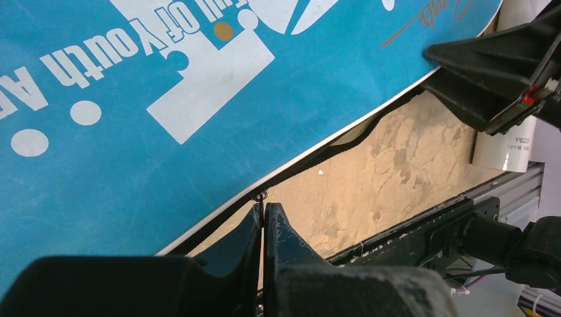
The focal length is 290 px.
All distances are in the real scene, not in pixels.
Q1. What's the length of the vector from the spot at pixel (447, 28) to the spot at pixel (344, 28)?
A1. About 4.9 inches

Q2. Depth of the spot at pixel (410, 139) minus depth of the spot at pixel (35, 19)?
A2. About 8.4 inches

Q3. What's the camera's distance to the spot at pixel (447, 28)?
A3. About 10.1 inches

